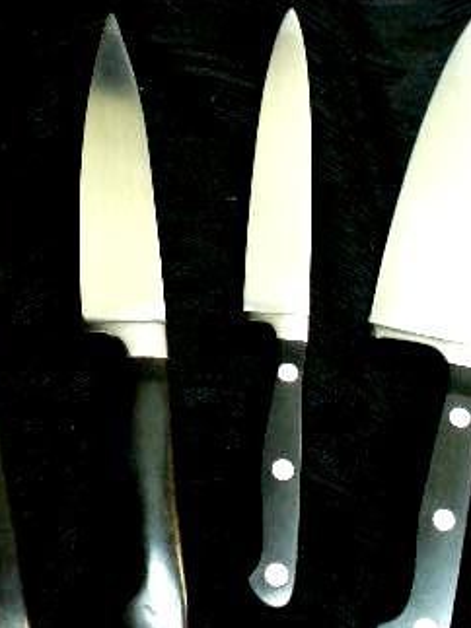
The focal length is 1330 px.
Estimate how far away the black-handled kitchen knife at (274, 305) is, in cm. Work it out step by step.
Edges: (289, 10), (263, 604)
Actual size across the view: about 22.9 cm
Apparent size = sqrt((289 - 263)^2 + (604 - 10)^2) = 595 px
Depth = focal length * actual size / apparent size = 1330 * 22.9 / 595 = 51.2 cm
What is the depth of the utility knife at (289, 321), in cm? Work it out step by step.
Edges: (289, 12), (263, 604)
Actual size across the view: about 22.9 cm
Apparent size = sqrt((289 - 263)^2 + (604 - 12)^2) = 593 px
Depth = focal length * actual size / apparent size = 1330 * 22.9 / 593 = 51.4 cm
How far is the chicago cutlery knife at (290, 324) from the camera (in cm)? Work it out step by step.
Edges: (282, 18), (282, 607)
Actual size across the view: about 22.7 cm
Apparent size = 607 - 18 = 589 px
Depth = focal length * actual size / apparent size = 1330 * 22.7 / 589 = 51.3 cm
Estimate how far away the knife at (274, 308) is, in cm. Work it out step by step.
Edges: (289, 13), (262, 604)
Actual size across the view: about 22.9 cm
Apparent size = sqrt((289 - 262)^2 + (604 - 13)^2) = 592 px
Depth = focal length * actual size / apparent size = 1330 * 22.9 / 592 = 51.4 cm
